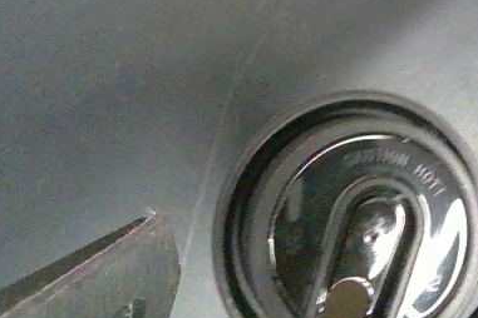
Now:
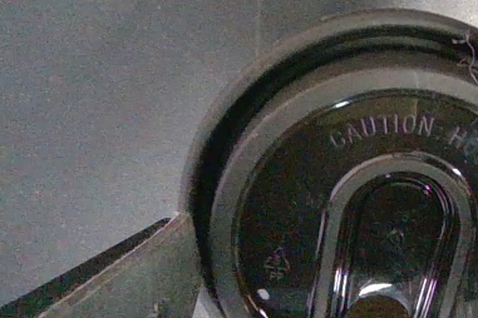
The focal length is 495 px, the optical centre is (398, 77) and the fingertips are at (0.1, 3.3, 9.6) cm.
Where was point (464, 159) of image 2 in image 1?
[425, 184]
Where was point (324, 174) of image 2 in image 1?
[338, 183]
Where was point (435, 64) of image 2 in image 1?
[413, 124]
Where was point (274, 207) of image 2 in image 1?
[300, 203]
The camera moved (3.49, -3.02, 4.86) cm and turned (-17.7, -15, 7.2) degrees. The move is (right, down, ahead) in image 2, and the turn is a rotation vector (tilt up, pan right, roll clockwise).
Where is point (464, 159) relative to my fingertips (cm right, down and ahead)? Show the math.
In image 1: (425, 184)
Lens distortion: small
Corrected for the turn = (425, 184) rotated by (17.7, 15, -7.2) degrees = (563, 17)
Disparity in y = 17 - 159 = -142 px
Pixels from centre = 17 - 77 = -60 px
Depth = (focal length · move down - pixels from centre · move ahead) / disparity = (495 · (-3.02) - (-60) · 4.86) / (-142) = (-1494.9 - (-291.6)) / (-142) = -1203.3 / (-142) = 8.5 cm
Right of the camera = (x - centre x) · depth / focal length = (464 - 398) · 8.5 / 495 = 1.1 cm
Down from the camera = (y - centre y) · depth / focal length = (159 - 77) · 8.5 / 495 = 1.4 cm
Offset = (right, down, depth) - fingertips = (1.1, 1.4, 8.5) - (0.1, 3.3, 9.6) = (1.0, -1.9, -1.1) cm
Would the fingertips close on that exact spot? no
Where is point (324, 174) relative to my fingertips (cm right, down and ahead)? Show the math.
In image 1: (338, 183)
Lens distortion: small
Corrected for the turn = (338, 183) rotated by (17.7, 15, -7.2) degrees = (473, 26)
Disparity in x = 473 - 324 = 149 px
Pixels from centre = 473 - 398 = 75 px
Depth = (focal length · move right - pixels from centre · move ahead) / disparity = (495 · 3.49 - 75 · 4.86) / 149 = (1727.55 - 364.5) / 149 = 1363.05 / 149 = 9.1 cm
Right of the camera = (x - centre x) · depth / focal length = (324 - 398) · 9.1 / 495 = -1.4 cm
Down from the camera = (y - centre y) · depth / focal length = (174 - 77) · 9.1 / 495 = 1.8 cm
Offset = (right, down, depth) - fingertips = (-1.4, 1.8, 9.1) - (0.1, 3.3, 9.6) = (-1.5, -1.5, -0.5) cm
Would the fingertips close on that exact spot? maybe
